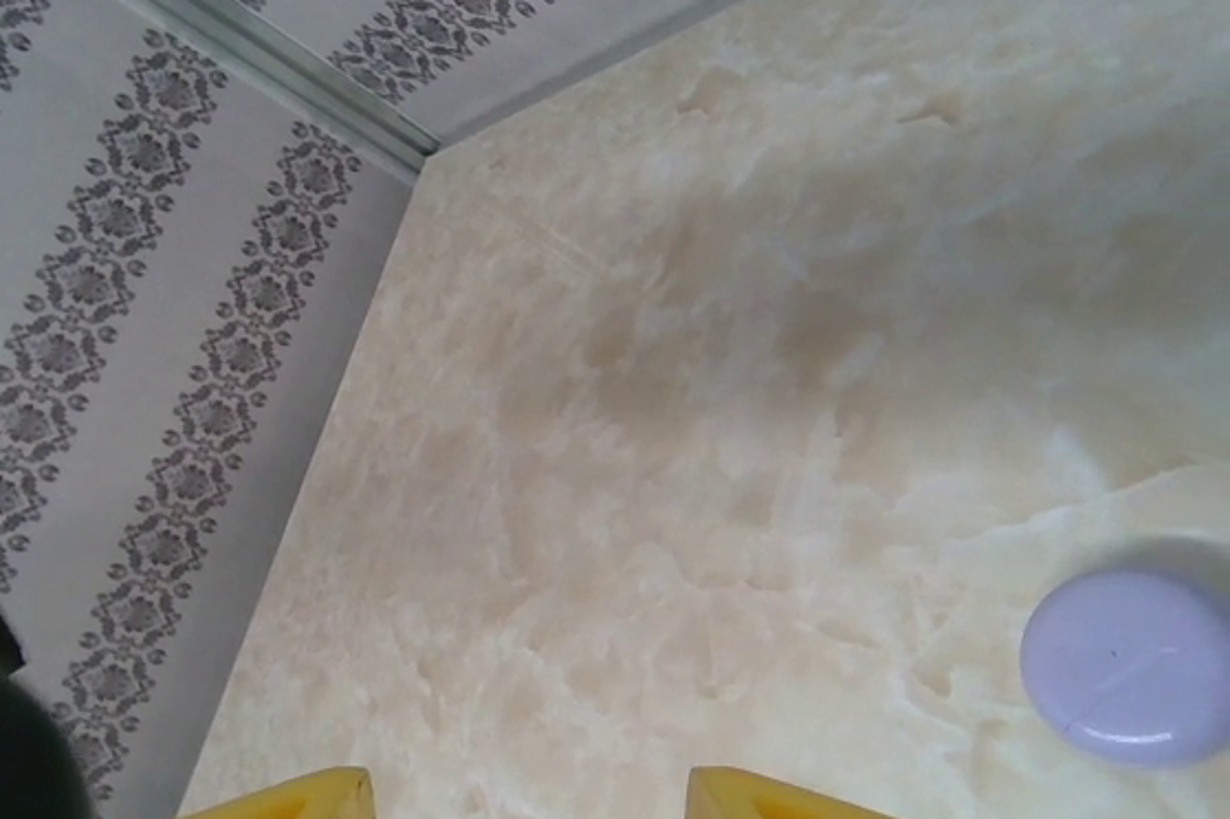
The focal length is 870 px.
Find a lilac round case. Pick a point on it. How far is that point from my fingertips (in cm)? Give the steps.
Where the fingertips would meet: pixel (532, 809), depth ≈ 9.3 cm
Lilac round case: pixel (1125, 650), depth ≈ 20.6 cm
Ahead = object depth - fingertip depth = 20.6 - 9.3 = 11.3 cm
Right of the fingertips ≈ 14.3 cm
Down from the fingertips ≈ 0.5 cm
Straight-line distance = √(ahead² + right² + down²) = √(11.3² + 14.3² + 0.5²) = 18.2 cm
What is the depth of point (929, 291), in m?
0.31
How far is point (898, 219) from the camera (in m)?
0.33
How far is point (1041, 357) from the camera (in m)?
0.27
